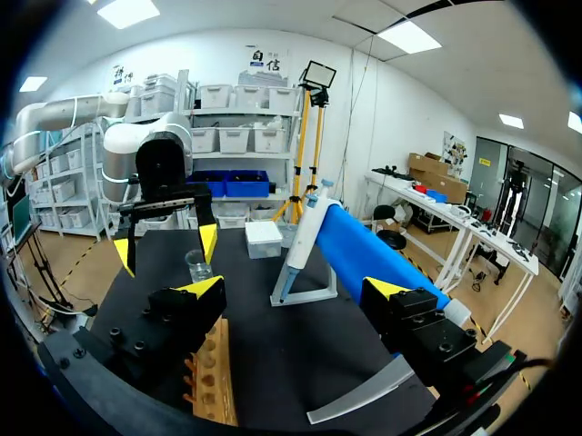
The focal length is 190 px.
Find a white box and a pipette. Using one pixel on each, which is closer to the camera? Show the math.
White box: at (265, 240), depth ≈ 56.2 cm
Pipette: at (297, 253), depth ≈ 29.0 cm
Compare the depths: 29.0 < 56.2
Closer to the camera: pipette
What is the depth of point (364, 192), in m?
2.81
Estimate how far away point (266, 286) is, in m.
0.46
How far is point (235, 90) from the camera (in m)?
1.46
